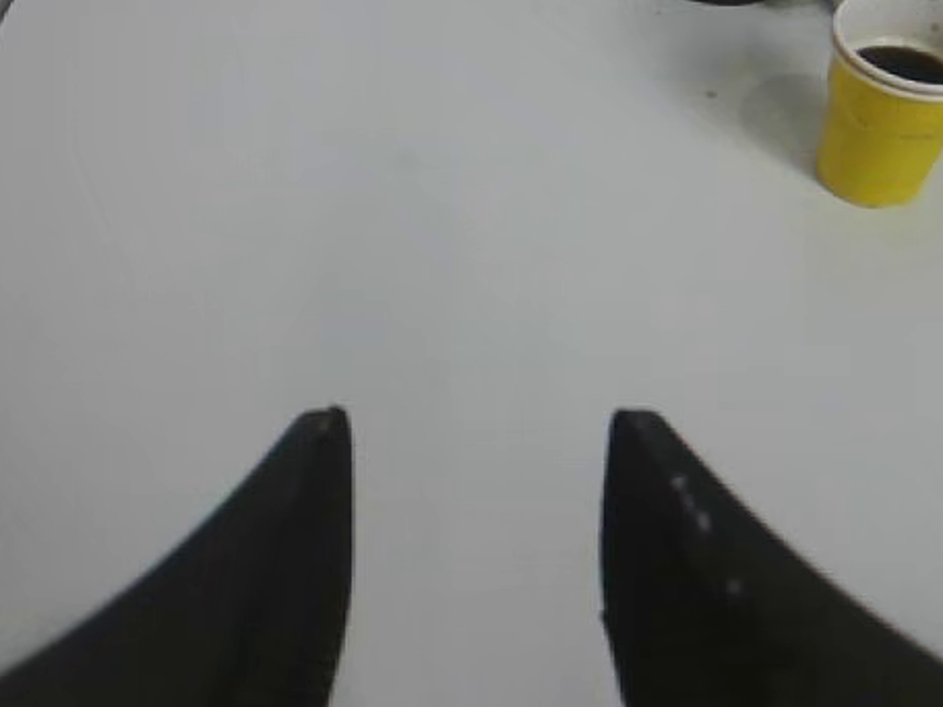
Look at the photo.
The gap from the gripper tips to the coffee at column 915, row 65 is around 41.4 centimetres.
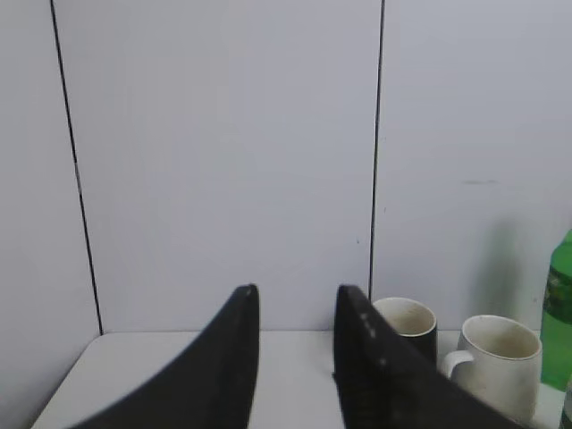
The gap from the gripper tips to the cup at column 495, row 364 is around 44.0 centimetres.
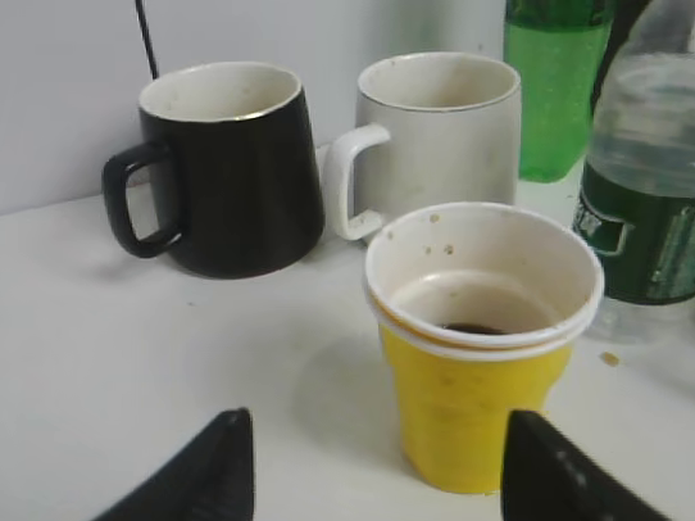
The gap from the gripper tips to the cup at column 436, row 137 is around 20.1 centimetres.
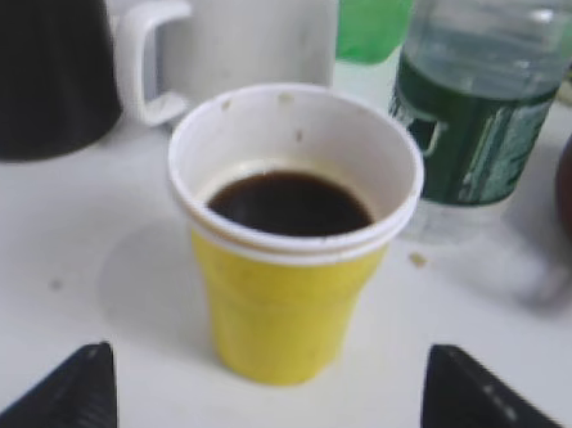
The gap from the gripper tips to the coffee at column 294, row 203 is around 9.2 centimetres.
